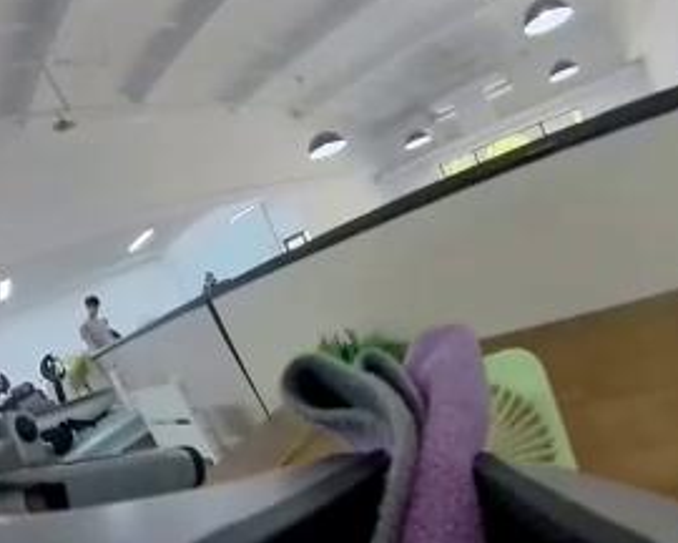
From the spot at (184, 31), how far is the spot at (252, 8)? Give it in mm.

Approx. 753 millimeters.

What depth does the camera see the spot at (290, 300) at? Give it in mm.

Approx. 867 millimeters.

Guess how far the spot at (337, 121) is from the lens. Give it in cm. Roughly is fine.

Approx. 614 centimeters.

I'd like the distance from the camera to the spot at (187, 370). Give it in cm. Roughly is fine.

Approx. 127 centimeters.

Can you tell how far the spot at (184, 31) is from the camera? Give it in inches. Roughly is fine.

Approx. 145 inches.

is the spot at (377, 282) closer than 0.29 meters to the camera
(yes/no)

No.

